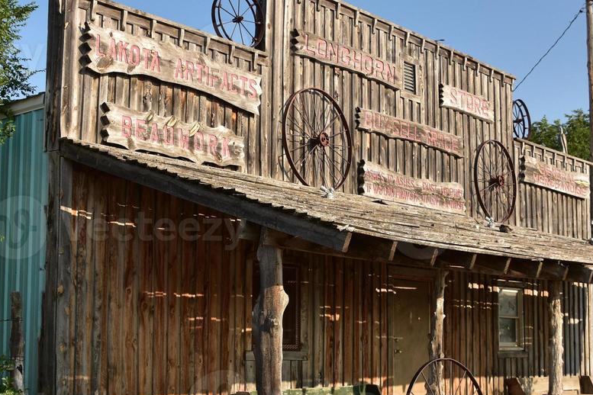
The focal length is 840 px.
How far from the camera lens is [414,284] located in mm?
12955

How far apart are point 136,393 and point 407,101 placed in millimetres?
6889

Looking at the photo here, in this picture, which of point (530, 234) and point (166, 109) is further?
point (530, 234)

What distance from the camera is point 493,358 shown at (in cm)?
1449

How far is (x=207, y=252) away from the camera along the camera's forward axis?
991 centimetres

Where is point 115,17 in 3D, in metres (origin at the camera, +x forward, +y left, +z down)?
(9.43, 2.01, -1.99)

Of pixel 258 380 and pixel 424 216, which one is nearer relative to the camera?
pixel 258 380

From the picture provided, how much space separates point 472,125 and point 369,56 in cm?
301

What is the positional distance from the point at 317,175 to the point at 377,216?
2894 mm

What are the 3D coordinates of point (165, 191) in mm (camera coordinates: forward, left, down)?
(7943, 1234, -59)

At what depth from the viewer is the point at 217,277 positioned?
9982mm

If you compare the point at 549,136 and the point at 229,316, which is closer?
the point at 229,316

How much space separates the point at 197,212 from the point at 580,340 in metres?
10.4

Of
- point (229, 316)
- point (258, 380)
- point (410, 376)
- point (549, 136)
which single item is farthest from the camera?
point (549, 136)

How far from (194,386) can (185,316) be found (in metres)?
0.82

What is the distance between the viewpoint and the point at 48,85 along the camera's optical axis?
29.3 ft

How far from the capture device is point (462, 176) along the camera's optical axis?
14.6 metres

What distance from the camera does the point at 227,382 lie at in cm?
990

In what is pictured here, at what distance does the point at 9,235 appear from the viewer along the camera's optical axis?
9.37 m

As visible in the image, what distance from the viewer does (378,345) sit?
1208 centimetres

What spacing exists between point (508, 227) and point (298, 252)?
184 inches

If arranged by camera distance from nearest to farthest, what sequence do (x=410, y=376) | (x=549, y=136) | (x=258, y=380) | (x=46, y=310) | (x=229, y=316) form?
(x=258, y=380)
(x=46, y=310)
(x=229, y=316)
(x=410, y=376)
(x=549, y=136)

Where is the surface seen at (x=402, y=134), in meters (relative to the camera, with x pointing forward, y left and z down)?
(13.33, -1.65, -0.98)
